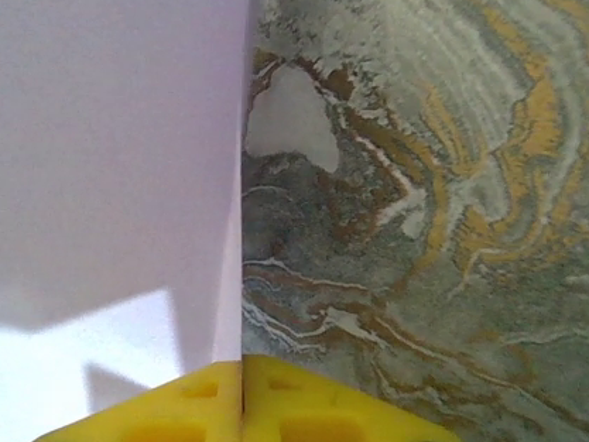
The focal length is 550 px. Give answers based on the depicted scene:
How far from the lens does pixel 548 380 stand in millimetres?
80

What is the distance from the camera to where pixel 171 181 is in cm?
11.5

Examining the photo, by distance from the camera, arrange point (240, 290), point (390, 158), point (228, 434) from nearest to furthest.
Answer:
point (228, 434)
point (390, 158)
point (240, 290)

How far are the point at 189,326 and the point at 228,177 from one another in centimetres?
3.5

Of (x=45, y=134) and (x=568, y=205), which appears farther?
(x=45, y=134)

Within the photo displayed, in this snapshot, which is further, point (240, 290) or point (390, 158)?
point (240, 290)

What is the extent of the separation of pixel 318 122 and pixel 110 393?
0.09 m

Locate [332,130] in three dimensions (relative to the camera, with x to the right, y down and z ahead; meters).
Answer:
(0.006, -0.016, 0.095)

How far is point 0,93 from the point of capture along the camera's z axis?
123mm

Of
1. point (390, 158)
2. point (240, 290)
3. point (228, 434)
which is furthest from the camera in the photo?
point (240, 290)

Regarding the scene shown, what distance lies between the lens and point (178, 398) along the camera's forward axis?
76 mm

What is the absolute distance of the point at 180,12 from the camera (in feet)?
0.34

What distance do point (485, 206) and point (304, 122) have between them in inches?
1.34

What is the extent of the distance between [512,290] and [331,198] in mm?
32

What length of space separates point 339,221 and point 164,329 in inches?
2.03

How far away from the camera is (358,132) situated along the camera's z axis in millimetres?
92

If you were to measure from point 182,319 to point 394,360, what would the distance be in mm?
49

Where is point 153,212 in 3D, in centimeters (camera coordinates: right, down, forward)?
(-3.1, -0.2, 11.8)

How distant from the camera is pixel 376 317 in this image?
0.311 feet

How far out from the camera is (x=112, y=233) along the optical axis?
0.12m

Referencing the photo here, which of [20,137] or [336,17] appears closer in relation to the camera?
[336,17]

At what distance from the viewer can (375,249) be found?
93mm

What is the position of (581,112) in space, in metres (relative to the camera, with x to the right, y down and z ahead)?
(0.036, -0.014, 0.072)
